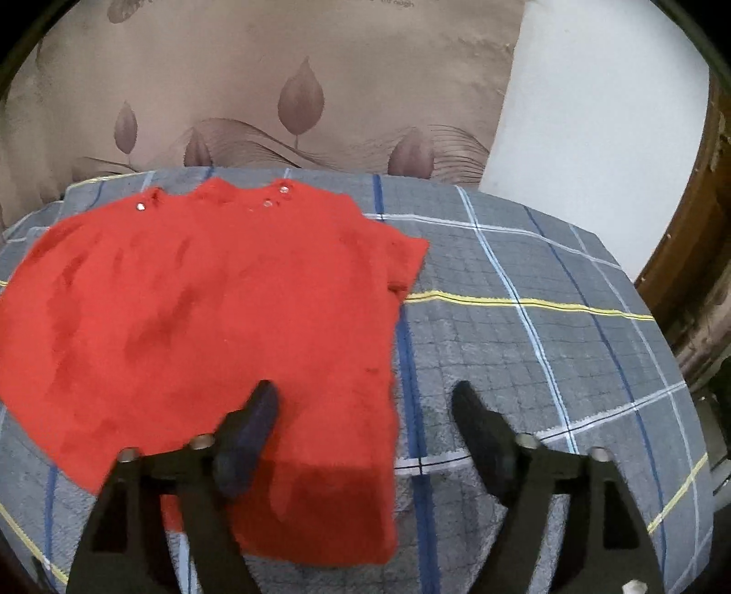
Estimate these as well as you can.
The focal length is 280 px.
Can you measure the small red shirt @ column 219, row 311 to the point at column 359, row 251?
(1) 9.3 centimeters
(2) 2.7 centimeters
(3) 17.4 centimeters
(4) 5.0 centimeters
(1) 9.3 centimeters
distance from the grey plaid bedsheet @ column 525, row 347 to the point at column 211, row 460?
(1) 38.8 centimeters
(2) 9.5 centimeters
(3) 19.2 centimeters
(3) 19.2 centimeters
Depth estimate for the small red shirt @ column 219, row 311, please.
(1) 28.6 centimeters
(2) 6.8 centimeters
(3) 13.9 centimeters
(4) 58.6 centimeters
(3) 13.9 centimeters
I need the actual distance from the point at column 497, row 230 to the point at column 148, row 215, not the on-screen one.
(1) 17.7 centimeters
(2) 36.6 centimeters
(2) 36.6 centimeters
